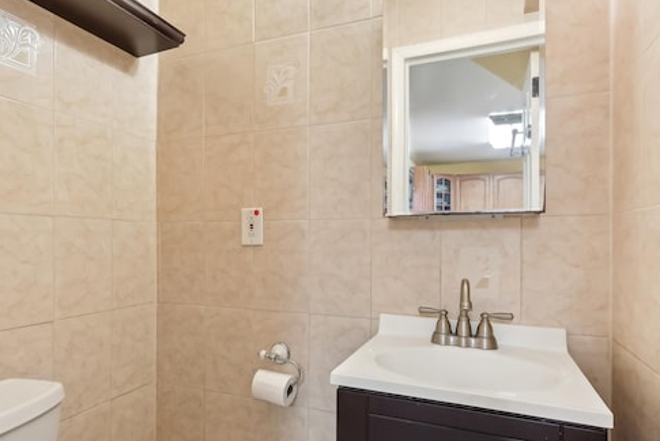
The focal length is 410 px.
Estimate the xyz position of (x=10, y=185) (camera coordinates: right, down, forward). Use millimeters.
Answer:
(-826, -89, 1017)

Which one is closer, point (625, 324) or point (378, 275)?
point (625, 324)

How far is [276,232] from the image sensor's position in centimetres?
137

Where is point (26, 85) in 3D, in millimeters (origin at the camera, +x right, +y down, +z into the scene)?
(-809, -359, 1065)

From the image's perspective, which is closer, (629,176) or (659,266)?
(659,266)

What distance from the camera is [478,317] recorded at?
3.79ft

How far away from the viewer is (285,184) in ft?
4.47

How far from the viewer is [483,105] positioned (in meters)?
1.17

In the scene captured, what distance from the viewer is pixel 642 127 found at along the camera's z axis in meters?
0.92

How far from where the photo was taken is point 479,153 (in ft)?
3.83

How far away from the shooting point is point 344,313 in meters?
1.28

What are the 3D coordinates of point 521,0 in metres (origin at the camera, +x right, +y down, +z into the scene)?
(0.51, -0.59, 1.16)

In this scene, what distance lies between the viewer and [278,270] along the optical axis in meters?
1.36

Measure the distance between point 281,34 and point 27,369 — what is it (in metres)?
1.26

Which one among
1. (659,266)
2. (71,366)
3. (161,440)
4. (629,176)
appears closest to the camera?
(659,266)

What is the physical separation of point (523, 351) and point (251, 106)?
113 cm

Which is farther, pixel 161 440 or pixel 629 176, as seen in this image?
pixel 161 440

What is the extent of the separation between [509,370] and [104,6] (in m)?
1.45

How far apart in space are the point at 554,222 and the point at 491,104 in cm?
36

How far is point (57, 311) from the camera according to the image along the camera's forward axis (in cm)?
113

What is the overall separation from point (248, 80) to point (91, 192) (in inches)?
25.1

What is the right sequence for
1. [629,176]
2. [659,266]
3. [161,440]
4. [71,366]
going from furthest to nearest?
[161,440] → [71,366] → [629,176] → [659,266]

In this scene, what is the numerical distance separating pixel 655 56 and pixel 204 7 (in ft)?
4.45
